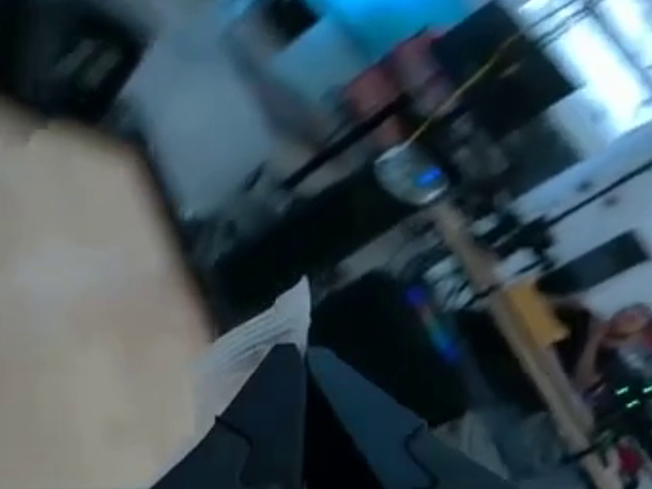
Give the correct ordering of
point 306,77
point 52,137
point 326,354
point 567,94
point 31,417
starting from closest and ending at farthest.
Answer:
point 326,354
point 31,417
point 52,137
point 567,94
point 306,77

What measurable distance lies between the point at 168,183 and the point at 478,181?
2.356 m

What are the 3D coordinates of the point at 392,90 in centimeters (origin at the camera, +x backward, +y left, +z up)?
(-306.2, -30.6, 73.7)

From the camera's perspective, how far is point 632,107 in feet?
12.960

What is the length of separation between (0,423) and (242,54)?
4.366 metres

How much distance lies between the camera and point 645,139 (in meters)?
3.669

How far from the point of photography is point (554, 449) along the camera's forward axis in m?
2.560

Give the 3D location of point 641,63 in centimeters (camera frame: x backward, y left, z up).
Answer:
(-404.7, -189.8, 109.6)

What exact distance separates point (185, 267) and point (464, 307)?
81.85 inches

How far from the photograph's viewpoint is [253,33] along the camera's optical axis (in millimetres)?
4457

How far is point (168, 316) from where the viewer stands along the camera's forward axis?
62.4 cm

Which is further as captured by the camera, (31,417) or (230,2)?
(230,2)

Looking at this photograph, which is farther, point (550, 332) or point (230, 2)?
point (230, 2)

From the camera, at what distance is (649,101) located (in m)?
3.970

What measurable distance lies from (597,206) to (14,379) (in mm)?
3782

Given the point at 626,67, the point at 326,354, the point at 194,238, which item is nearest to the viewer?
the point at 326,354

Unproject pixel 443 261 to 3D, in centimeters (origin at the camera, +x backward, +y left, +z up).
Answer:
(-281.5, -50.6, -7.8)

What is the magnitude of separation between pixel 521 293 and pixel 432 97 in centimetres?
100.9

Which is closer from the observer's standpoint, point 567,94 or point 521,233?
point 567,94

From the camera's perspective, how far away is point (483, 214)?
9.752 ft

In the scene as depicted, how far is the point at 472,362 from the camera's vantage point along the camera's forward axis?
2.614 metres

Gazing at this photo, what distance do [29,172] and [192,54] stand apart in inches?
135.49

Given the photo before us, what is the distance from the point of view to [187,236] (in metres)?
0.722
